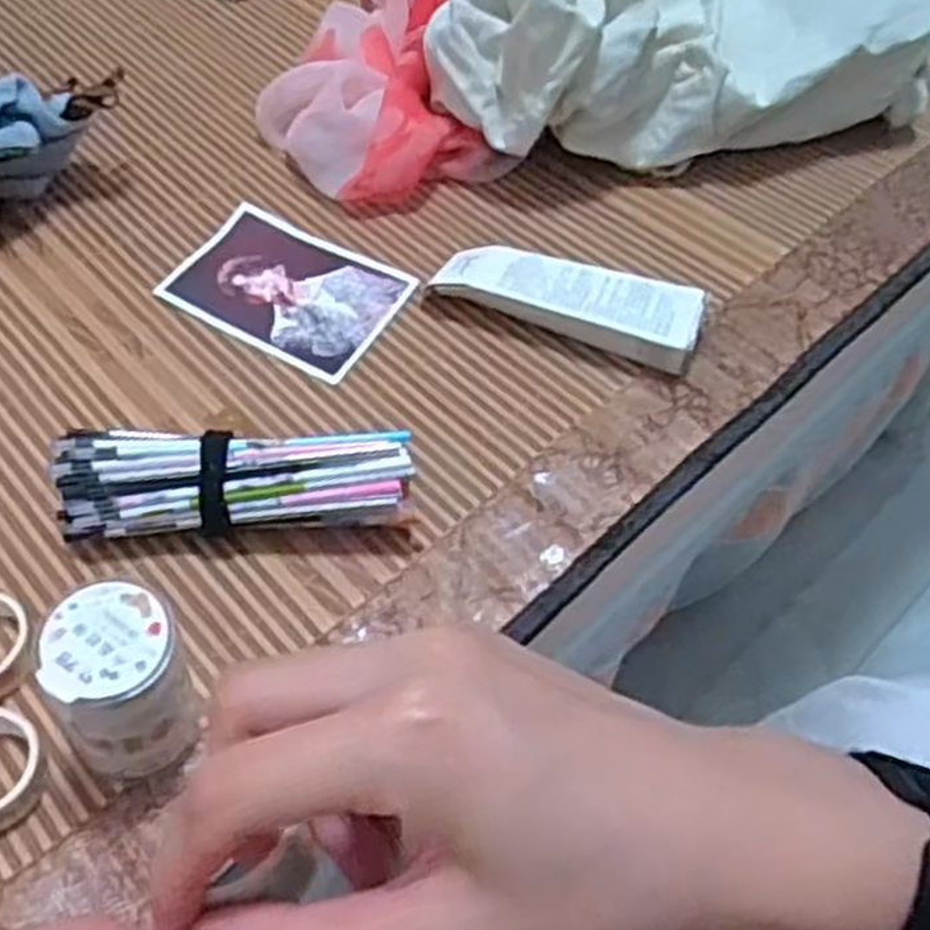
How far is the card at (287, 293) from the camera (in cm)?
48.8
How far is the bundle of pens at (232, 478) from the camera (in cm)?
38.9
